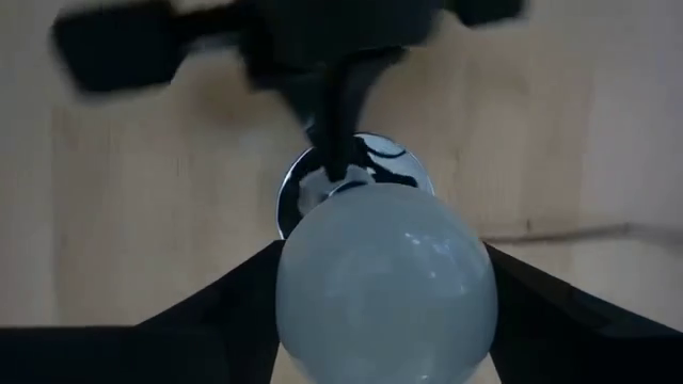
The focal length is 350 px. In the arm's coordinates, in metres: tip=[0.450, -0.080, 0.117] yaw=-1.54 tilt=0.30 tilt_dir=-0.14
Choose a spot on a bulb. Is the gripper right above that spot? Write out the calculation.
Bulb: at (387, 304)
Spot straight below the gripper: (377, 252)
Gap right in the image ≈ -0.002 m
Gap up in the image ≈ -0.003 m
Image right, in the arm's axes = (cos(yaw), sin(yaw)) = (cos(-1.54), sin(-1.54)) = (0.031, -1.000)
Image up, in the arm's axes = (-sin(yaw), cos(yaw)) = (1.000, 0.031)
Move = gap right × image right + gap up × image up = -0.002 × (0.031, -1.000) + (-0.003) × (1.000, 0.031) = (-0.003, 0.002) m
Target = tip + move = (0.450, -0.080) + (-0.003, 0.002) = (0.447, -0.078) m
Distance to move = √((-0.003)² + 0.002²) = 0.004 m
Lined up (within 0.02 m)? 0.004 < 0.02, so yes
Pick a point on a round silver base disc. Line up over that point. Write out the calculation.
Round silver base disc: at (306, 188)
Spot straight below the gripper: (377, 252)
Gap right in the image ≈ -0.029 m
Gap up in the image ≈ 0.015 m
Image right, in the arm's axes = (cos(yaw), sin(yaw)) = (cos(-1.54), sin(-1.54)) = (0.031, -1.000)
Image up, in the arm's axes = (-sin(yaw), cos(yaw)) = (1.000, 0.031)
Move = gap right × image right + gap up × image up = -0.029 × (0.031, -1.000) + 0.015 × (1.000, 0.031) = (0.014, 0.029) m
Target = tip + move = (0.450, -0.080) + (0.014, 0.029) = (0.464, -0.051) m
Distance to move = √(0.014² + 0.029²) = 0.032 m
Already lined up (within 0.02 m)? 0.032 ≥ 0.02, so no
